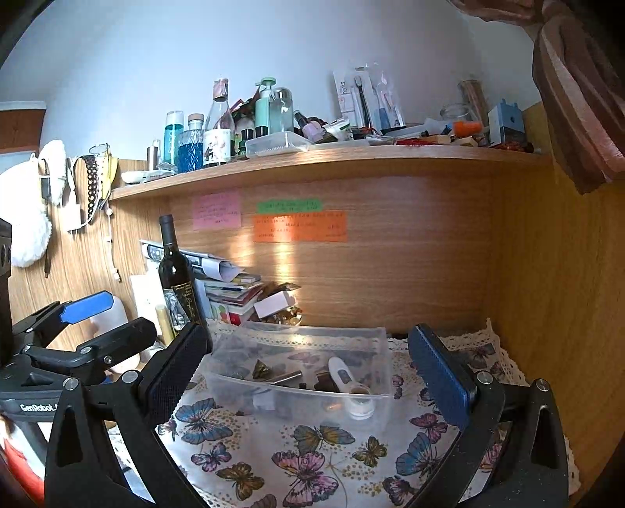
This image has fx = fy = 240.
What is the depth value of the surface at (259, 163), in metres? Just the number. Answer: 0.274
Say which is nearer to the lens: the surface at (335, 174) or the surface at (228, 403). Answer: surface at (228, 403)
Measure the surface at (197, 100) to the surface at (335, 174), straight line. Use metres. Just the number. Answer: 0.470
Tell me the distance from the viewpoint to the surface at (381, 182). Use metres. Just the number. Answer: 0.440
